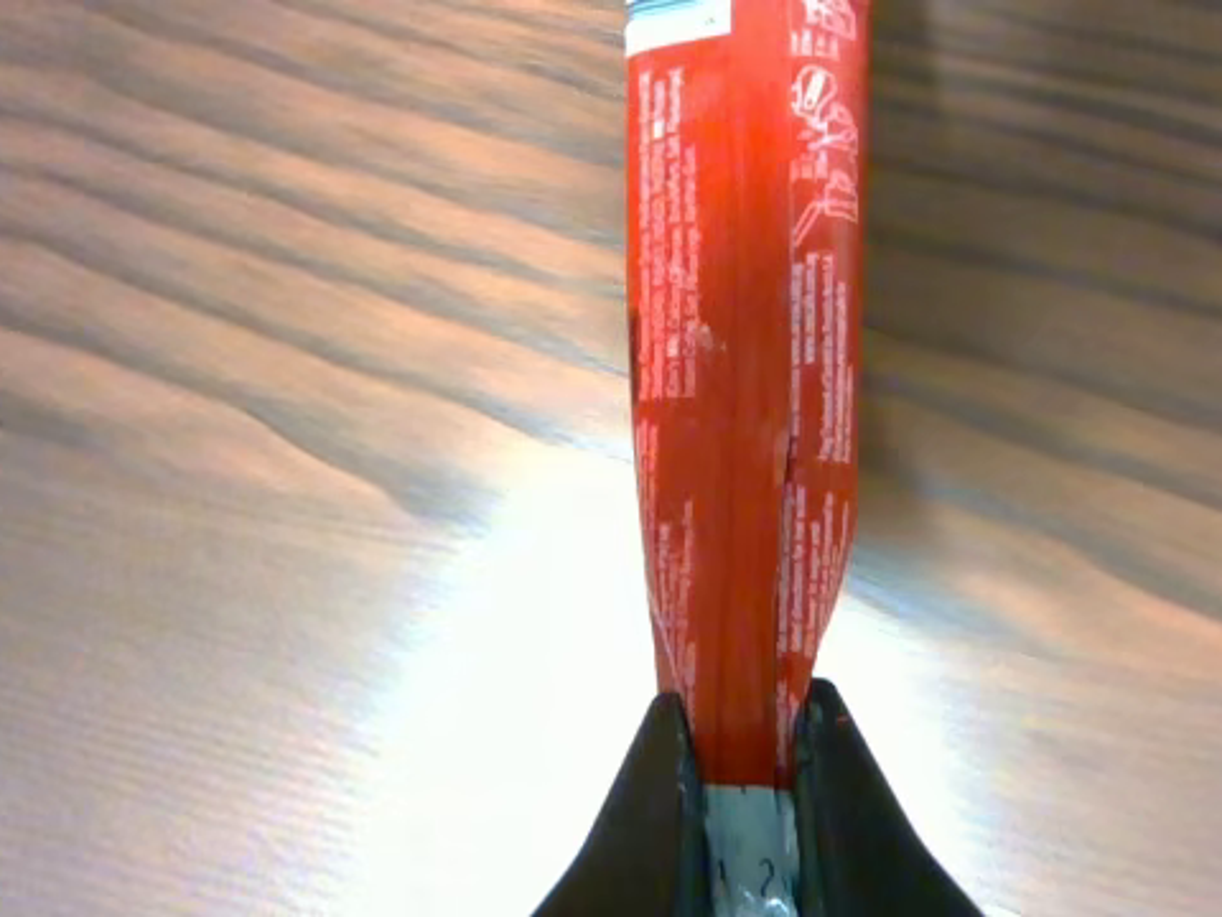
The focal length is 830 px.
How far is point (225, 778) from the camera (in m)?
0.17
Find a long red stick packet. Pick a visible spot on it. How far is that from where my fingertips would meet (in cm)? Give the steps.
Where the fingertips would meet: at (726, 758), depth: about 9.5 cm
Long red stick packet: at (744, 64), depth: about 8.8 cm
Forward = object depth - fingertip depth = 8.8 - 9.5 = -0.7 cm
Right of the fingertips: about 0.2 cm
Down from the fingertips: about -7.6 cm
Distance = sqrt(forward^2 + right^2 + down^2) = sqrt((-0.7)^2 + 0.2^2 + (-7.6)^2) = 7.6 cm
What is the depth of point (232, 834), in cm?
16.8
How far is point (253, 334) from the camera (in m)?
0.15
